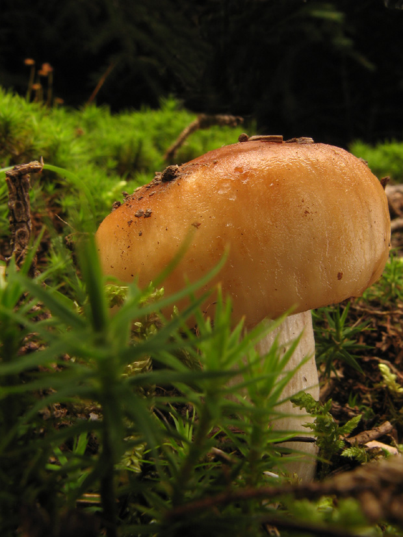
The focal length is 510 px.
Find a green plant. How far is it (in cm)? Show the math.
Location: (328, 430)
Opposite edges: (303, 393), (359, 461)
Size in pixels = √((359 − 303)² + (461 − 393)²) = 88 px
Real size ≈ 2.0 cm
Depth = focal length × real size / size in pixels = 510 × 2.0 / 88 = 11.6 cm
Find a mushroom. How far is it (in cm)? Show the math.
Location: (265, 234)
Opposite edges: (112, 213), (385, 258)
Size in pixels = √((385 − 112)² + (258 − 213)²) = 277 px
Real size ≈ 6.7 cm
Depth = focal length × real size / size in pixels = 510 × 6.7 / 277 = 12.3 cm
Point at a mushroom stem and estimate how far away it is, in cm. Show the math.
Location: (294, 387)
Opposite edges: (293, 315), (301, 480)
Size in pixels = √((301 − 293)² + (480 − 315)²) = 165 px
Real size ≈ 4.7 cm
Depth = focal length × real size / size in pixels = 510 × 4.7 / 165 = 14.5 cm
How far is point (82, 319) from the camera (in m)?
0.077
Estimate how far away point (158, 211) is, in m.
0.129
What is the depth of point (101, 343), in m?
0.074
